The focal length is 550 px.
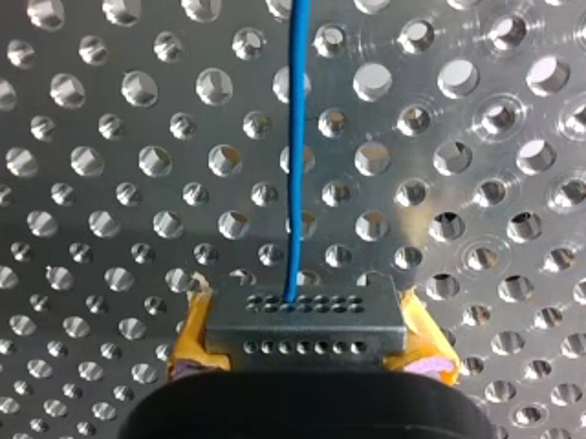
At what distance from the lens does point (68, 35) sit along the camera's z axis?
14.1 cm

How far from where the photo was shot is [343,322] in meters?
0.108

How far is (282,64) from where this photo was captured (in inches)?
5.36

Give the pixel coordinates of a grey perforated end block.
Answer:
(308,317)

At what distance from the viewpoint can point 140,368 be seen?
19.5 centimetres

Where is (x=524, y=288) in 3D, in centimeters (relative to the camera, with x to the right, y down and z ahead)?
(6.6, 2.0, 15.8)

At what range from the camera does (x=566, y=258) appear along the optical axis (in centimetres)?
15.1

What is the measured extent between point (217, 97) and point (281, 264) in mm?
52

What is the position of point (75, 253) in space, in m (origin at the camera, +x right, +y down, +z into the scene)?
(-0.068, 0.011, 0.174)

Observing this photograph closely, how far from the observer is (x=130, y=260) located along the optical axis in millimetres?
171

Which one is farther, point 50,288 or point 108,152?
point 50,288

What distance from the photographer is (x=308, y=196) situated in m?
0.152

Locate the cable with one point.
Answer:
(299, 138)

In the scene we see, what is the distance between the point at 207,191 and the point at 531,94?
87mm

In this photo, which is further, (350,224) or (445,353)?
(350,224)

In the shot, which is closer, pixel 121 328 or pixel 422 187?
pixel 422 187

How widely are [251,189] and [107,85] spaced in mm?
46

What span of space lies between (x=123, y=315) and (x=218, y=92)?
8.5cm

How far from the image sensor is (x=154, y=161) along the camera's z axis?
6.08 inches
